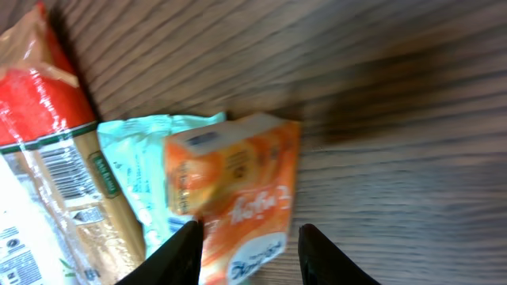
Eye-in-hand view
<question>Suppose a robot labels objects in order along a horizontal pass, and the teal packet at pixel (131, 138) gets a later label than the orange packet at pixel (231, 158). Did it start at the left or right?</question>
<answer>Right</answer>
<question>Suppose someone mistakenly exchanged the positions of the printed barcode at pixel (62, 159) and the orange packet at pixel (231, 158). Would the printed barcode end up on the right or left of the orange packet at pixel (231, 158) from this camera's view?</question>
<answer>Right</answer>
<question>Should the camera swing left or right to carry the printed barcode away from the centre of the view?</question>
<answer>Right</answer>
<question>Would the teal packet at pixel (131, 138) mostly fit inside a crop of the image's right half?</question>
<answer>No</answer>
